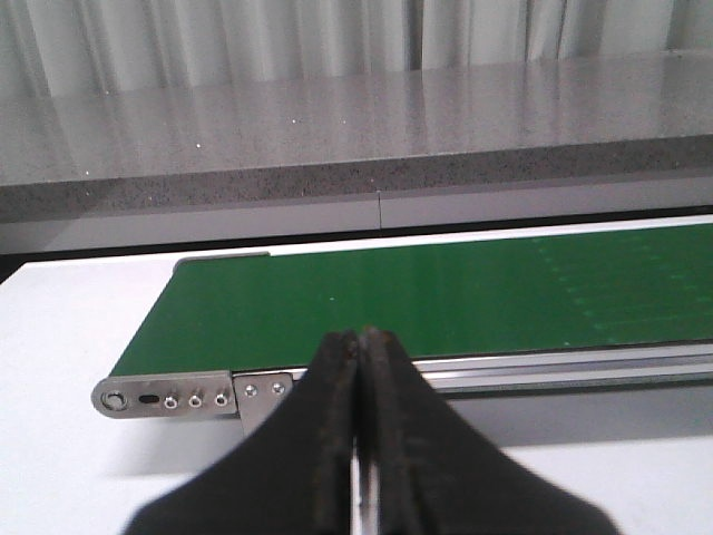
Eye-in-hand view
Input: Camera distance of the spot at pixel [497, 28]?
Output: 112.6cm
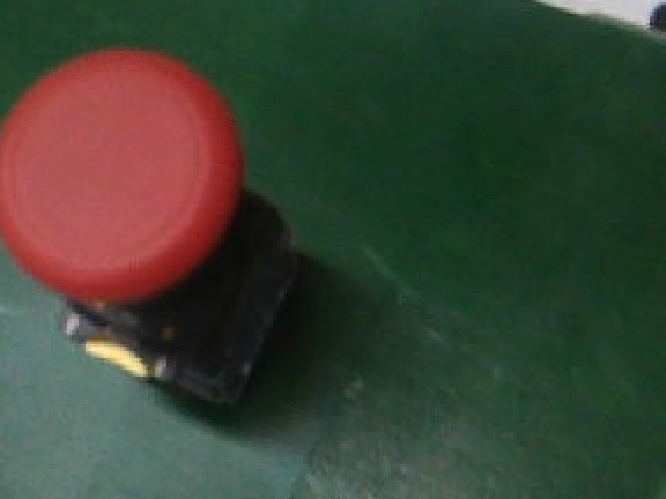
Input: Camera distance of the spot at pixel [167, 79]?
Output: 16.9cm
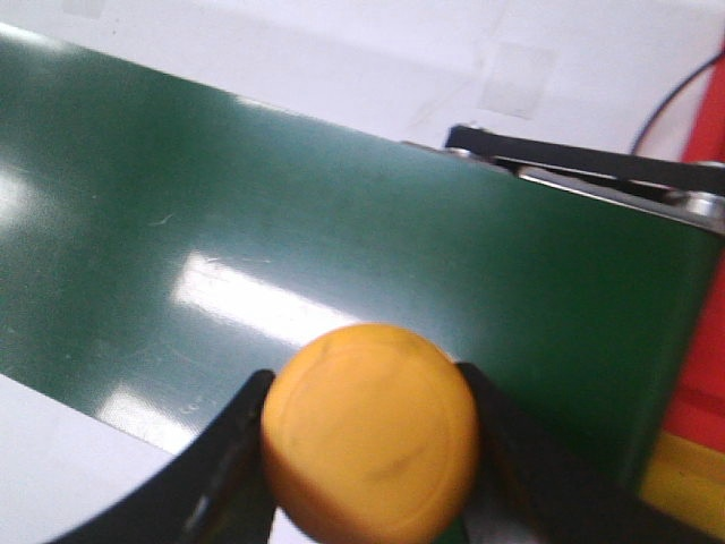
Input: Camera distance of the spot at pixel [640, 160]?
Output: 21.6cm
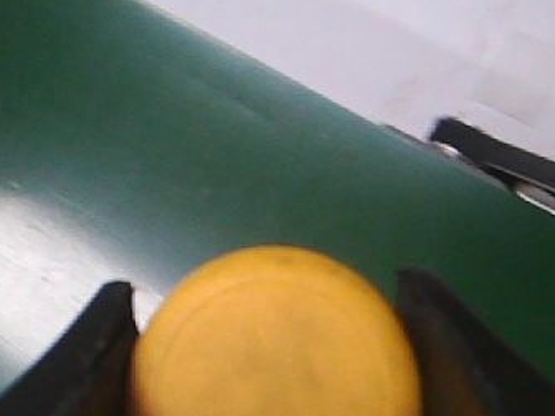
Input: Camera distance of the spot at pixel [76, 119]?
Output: 28.2cm
